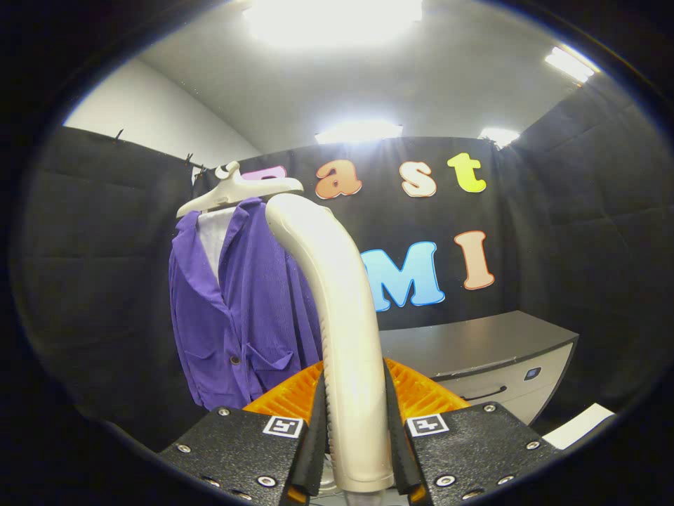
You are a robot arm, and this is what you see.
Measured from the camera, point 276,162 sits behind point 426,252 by 15.3 cm.
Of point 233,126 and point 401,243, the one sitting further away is point 233,126.
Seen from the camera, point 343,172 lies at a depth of 109.8 cm.
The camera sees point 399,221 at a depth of 101.3 cm.
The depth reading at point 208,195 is 54.0 cm.
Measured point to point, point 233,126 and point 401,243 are 306.6 cm apart.
